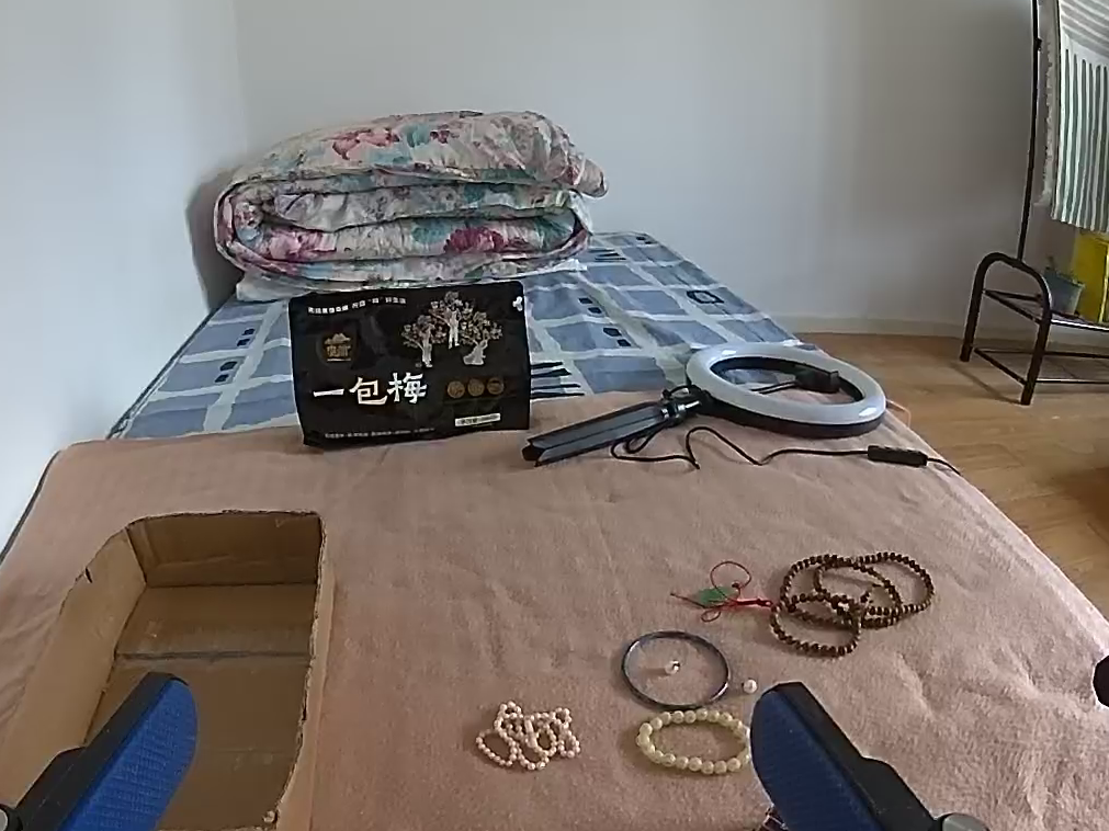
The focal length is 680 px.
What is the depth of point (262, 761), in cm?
35.7
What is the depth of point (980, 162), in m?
1.559
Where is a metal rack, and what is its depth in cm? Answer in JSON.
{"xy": [1033, 306], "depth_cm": 145.4}
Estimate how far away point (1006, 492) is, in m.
1.094
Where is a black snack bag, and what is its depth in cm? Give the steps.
Position in the image: (387, 365)
Endpoints: (293, 372), (527, 353)
Span in the image = sqrt((527 - 293)^2 + (372 - 353)^2) = 235 px
Physical span: about 23.4 cm
Depth = focal length * physical span / span in the image = 680 * 23.4 / 235 = 67.7 cm
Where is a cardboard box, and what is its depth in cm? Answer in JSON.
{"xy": [204, 598], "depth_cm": 48.1}
